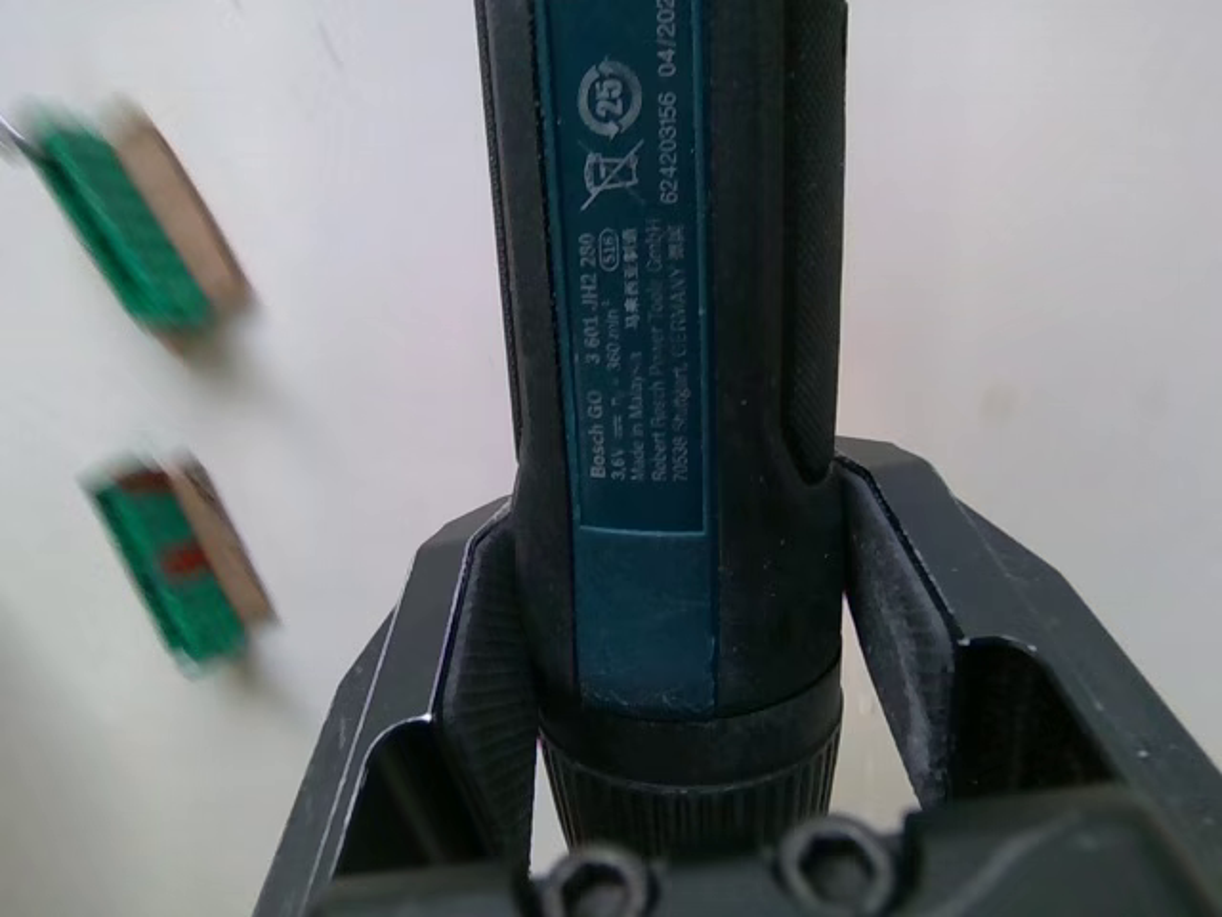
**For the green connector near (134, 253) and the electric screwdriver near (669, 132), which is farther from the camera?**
the green connector

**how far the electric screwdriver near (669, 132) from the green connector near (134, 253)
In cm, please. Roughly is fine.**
13 cm

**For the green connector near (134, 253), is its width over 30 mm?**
nope

